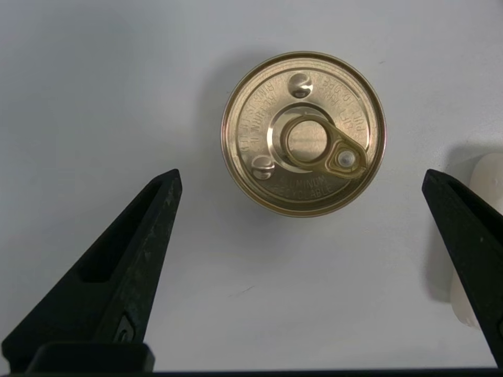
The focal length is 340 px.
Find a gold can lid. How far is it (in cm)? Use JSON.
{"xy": [303, 134], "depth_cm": 13.9}
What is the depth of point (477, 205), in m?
0.098
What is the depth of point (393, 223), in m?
0.179
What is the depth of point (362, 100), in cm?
13.4
